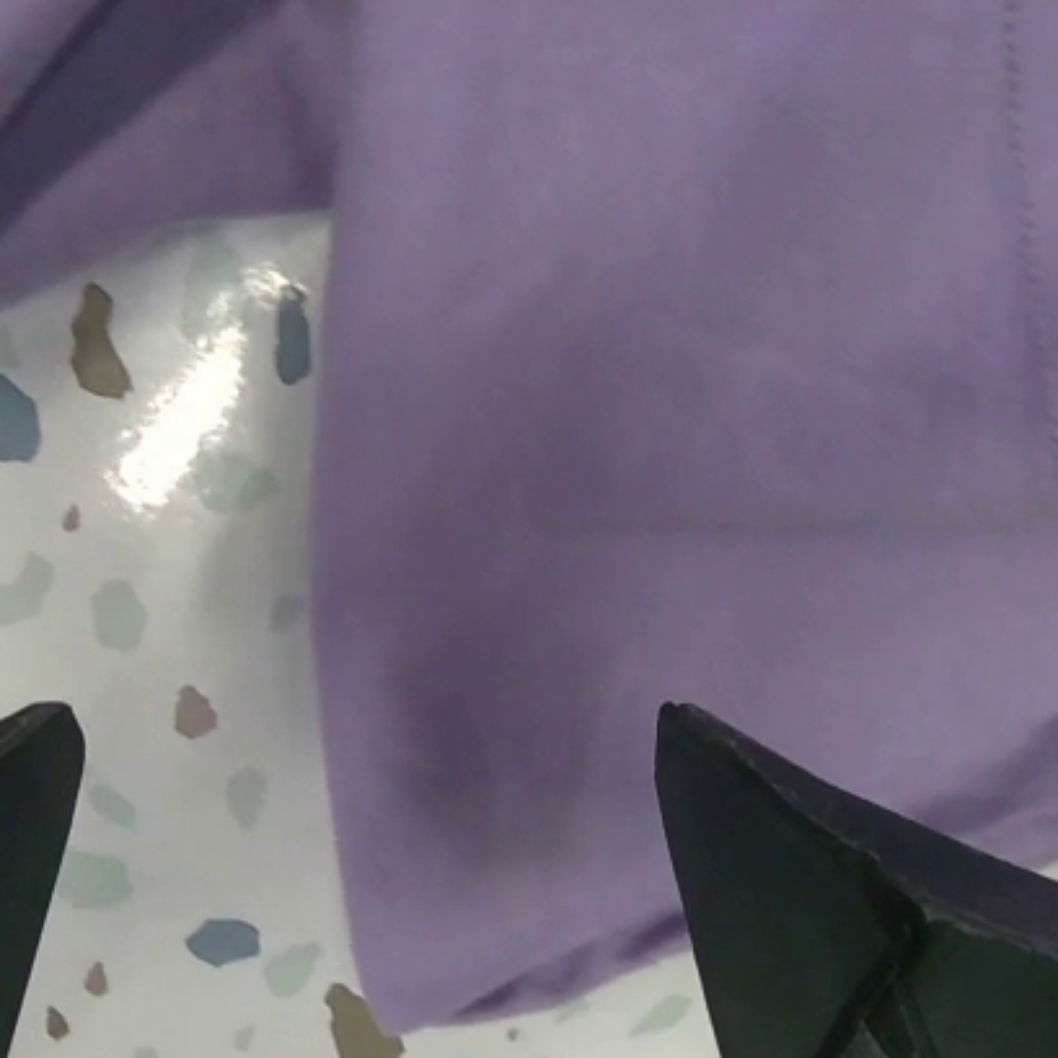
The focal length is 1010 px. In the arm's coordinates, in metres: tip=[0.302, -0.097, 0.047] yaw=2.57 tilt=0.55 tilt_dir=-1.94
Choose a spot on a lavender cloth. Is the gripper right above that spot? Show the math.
Lavender cloth: at (779, 316)
Going straight down, the gripper lands at: (393, 641)
Error right in the picture ≈ 0.062 m
Error up in the picture ≈ 0.057 m
Picture right, in the arm's axes = (cos(yaw), sin(yaw)) = (cos(2.57), sin(2.57)) = (-0.841, 0.541)
Picture up, in the arm's axes = (-sin(yaw), cos(yaw)) = (-0.541, -0.841)
Move = error right · picture right + error up · picture up = 0.062 · (-0.841, 0.541) + 0.057 · (-0.541, -0.841) = (-0.083, -0.014) m
Goal = tip + move = (0.302, -0.097) + (-0.083, -0.014) = (0.219, -0.111) m
Distance to move = √((-0.083)² + (-0.014)²) = 0.084 m
Lined up (within 0.02 m)? 0.084 ≥ 0.02, so no
